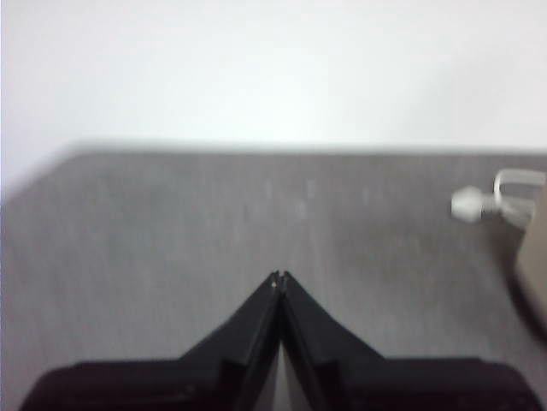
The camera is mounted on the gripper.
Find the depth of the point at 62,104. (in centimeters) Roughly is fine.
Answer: 69 cm
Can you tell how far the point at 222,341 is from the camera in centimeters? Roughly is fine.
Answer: 9 cm
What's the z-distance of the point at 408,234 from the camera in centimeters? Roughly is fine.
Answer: 47 cm
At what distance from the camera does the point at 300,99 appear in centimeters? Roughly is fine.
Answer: 70 cm
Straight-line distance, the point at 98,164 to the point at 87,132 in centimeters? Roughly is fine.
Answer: 11 cm
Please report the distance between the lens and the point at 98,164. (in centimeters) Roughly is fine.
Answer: 64 cm
